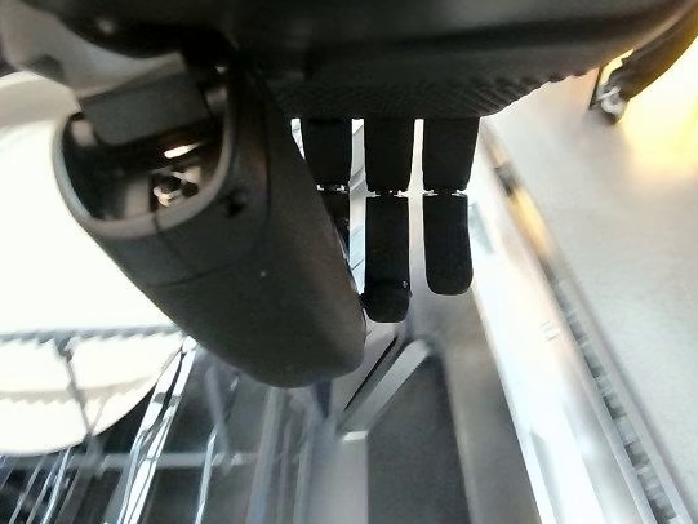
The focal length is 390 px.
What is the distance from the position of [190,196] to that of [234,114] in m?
0.011

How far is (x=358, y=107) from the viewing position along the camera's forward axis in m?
0.074

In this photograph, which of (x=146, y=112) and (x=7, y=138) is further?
(x=7, y=138)

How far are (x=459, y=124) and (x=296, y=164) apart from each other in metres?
0.083

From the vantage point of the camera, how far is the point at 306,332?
6.9 centimetres

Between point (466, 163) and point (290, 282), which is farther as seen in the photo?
point (466, 163)

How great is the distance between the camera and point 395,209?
0.478 feet

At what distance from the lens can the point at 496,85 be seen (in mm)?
67

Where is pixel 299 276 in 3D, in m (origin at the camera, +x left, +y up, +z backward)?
(0.008, -0.002, -0.061)

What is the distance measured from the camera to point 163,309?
2.39 inches

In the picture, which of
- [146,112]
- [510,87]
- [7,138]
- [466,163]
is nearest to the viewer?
[146,112]

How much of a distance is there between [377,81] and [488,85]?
0.065 ft

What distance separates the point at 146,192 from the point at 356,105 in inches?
1.61

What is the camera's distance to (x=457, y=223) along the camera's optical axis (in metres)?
0.141

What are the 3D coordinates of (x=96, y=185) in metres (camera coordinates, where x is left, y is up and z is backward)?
(0.031, 0.009, -0.049)

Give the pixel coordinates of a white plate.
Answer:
(7, 208)

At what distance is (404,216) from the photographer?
14.7cm

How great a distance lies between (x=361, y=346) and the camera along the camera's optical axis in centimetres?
8.5
